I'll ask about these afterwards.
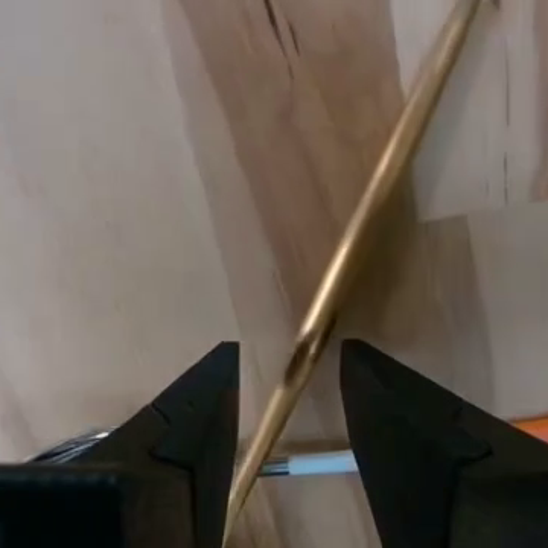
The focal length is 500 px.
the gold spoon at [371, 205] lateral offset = Right by 15 millimetres
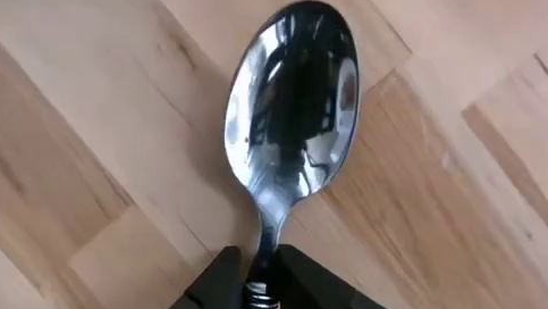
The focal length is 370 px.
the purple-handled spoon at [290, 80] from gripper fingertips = 51 millimetres
